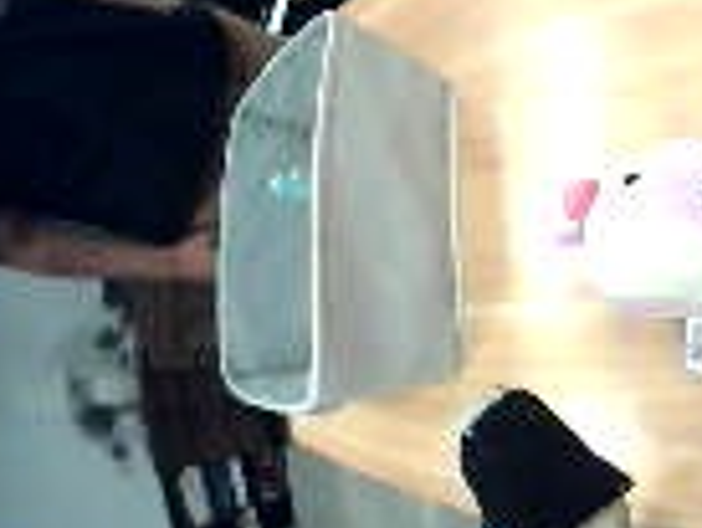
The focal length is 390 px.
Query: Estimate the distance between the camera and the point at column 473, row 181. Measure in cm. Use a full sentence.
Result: The point at column 473, row 181 sits 36.3 cm from the camera.
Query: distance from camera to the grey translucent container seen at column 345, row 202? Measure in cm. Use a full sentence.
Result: The estimated depth of the grey translucent container seen at column 345, row 202 from the camera is 30.1 cm.
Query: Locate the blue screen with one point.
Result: I don't see a blue screen.
